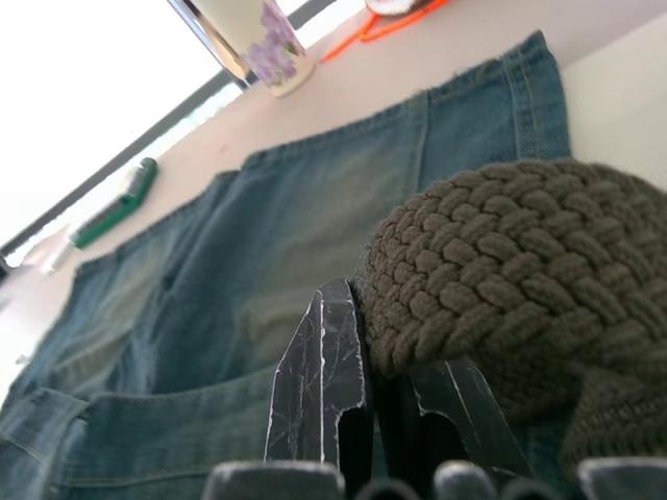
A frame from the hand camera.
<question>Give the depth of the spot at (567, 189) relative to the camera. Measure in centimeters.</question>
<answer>6.2 centimeters</answer>
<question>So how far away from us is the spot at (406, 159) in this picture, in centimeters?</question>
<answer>25.4 centimeters</answer>
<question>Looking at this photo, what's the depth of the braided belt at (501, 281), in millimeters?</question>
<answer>58 millimeters</answer>
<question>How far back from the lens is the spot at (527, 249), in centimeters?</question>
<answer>5.9 centimeters</answer>
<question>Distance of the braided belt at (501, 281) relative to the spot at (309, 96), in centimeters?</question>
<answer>41.3 centimeters</answer>
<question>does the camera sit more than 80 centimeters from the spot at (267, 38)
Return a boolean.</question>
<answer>false</answer>
